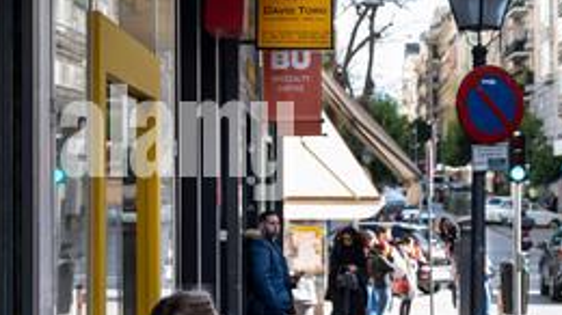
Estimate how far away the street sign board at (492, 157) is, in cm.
1353.1
